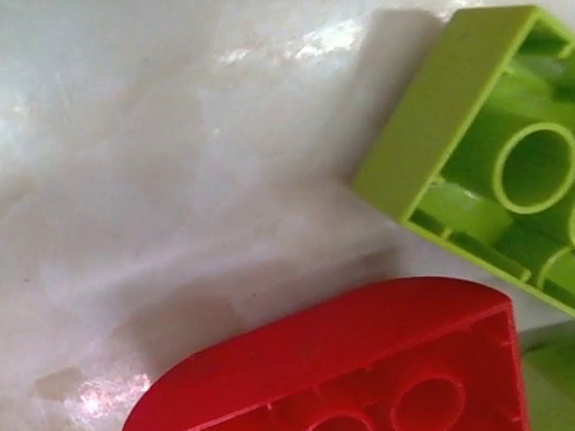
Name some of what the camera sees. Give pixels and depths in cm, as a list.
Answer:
- red brick (325,419): 9.0 cm
- lime brick (553,177): 8.9 cm

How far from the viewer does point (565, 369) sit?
0.116 m

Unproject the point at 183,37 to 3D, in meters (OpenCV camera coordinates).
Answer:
(-0.016, -0.027, 0.088)

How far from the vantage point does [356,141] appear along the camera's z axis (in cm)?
10.1

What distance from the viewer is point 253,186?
0.099 meters

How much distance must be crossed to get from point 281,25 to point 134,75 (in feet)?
0.078

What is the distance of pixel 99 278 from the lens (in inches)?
3.78

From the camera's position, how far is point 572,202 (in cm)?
9.1

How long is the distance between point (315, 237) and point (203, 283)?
0.022m

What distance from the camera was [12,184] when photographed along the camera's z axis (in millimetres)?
87

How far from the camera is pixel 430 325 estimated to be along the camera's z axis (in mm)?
90

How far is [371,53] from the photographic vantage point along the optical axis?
9.7 cm

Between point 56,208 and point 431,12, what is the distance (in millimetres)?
68

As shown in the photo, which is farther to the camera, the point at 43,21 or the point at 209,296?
the point at 209,296

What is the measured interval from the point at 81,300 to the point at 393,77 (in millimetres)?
64

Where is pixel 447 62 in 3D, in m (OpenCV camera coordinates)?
(0.023, -0.022, 0.090)
